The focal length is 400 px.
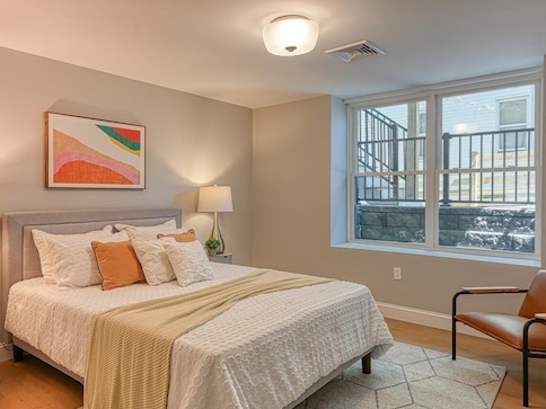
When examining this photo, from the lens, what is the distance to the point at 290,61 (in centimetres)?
341

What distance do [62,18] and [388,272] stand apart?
369 cm

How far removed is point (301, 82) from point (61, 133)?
91.0 inches

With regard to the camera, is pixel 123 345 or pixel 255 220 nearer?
pixel 123 345

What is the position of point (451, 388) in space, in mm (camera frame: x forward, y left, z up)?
(2754, -1200, -1240)

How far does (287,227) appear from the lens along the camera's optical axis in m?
5.01

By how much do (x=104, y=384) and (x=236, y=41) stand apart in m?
2.38

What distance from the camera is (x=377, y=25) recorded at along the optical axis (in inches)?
107

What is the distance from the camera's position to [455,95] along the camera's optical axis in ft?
13.9

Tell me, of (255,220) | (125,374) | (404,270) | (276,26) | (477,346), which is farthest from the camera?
(255,220)

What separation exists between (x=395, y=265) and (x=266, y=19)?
9.33 ft

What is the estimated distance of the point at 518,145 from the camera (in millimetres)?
3940

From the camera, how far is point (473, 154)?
4.16 m

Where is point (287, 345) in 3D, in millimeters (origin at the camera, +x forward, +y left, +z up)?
(2081, -71, -734)

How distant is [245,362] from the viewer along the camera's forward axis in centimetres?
181

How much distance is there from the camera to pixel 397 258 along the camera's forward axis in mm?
4270

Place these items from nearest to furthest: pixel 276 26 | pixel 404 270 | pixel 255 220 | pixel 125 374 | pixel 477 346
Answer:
pixel 125 374
pixel 276 26
pixel 477 346
pixel 404 270
pixel 255 220

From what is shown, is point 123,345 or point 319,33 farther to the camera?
point 319,33

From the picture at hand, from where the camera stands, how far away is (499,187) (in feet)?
13.2

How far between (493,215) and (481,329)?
4.99ft

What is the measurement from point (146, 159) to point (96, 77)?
88 centimetres

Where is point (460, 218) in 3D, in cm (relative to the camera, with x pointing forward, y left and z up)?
(423, -193, -14)

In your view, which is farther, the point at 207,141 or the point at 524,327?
the point at 207,141
